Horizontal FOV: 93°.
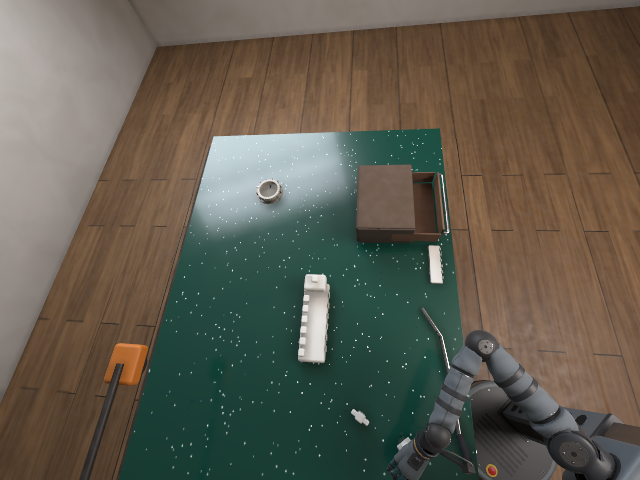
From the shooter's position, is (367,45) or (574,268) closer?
(574,268)

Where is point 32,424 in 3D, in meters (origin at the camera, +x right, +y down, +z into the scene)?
(-1.804, 1.157, 1.892)

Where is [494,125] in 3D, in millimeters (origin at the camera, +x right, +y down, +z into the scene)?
(1373, -901, 2373)

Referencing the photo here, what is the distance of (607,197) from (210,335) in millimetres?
2589

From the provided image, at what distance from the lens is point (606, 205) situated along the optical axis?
199.9 centimetres

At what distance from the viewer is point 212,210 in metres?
1.469

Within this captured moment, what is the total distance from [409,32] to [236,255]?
2.915m

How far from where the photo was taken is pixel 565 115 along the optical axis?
7.636 feet

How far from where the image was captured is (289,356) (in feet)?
3.770

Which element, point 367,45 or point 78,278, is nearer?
point 78,278

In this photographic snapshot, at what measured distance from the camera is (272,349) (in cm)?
116.7

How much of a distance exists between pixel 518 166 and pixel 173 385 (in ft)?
8.250

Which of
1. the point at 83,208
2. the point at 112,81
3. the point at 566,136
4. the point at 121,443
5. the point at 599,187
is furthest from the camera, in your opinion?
the point at 112,81

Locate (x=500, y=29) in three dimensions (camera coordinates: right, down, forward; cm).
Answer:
(167.8, -195.7, 280.4)

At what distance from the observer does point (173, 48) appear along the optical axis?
333.3 cm

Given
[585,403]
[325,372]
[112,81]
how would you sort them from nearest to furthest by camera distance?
[325,372] → [585,403] → [112,81]

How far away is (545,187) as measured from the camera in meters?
2.106

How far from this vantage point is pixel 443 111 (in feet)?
8.183

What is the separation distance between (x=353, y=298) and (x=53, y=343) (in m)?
2.228

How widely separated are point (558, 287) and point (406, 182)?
1.345 m

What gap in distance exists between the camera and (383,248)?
1278mm

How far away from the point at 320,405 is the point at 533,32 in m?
3.549

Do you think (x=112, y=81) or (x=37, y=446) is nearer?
(x=37, y=446)
